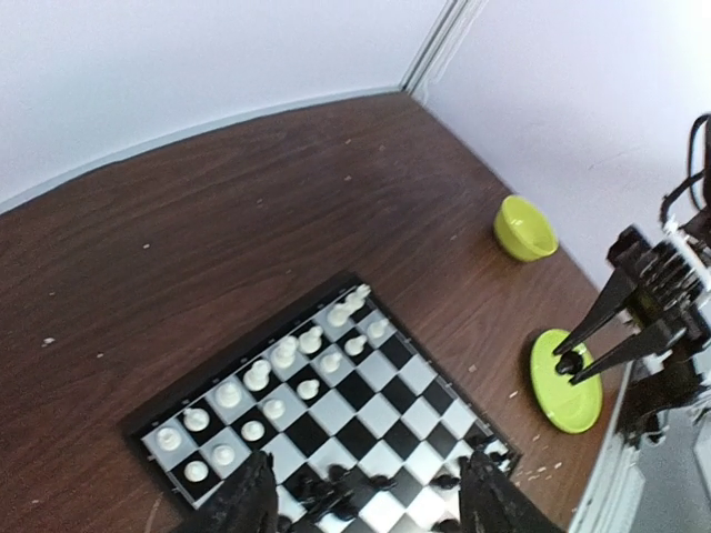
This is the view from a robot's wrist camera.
(1) how much left or right till im lined up with the small checkered board near [386, 415]
Use centimeters. Return JSON. Count left as positive.
Solution: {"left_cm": -1.6}
(2) If we only count the gripper's forward direction, how far is the pawn near [353, 347] from the fingertips? Use centimeters. Return JSON.
Solution: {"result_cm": 22.9}
(3) remaining fingertip advance to the small checkered board near [386, 415]? Use centimeters. Return JSON.
Solution: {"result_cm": 18.7}
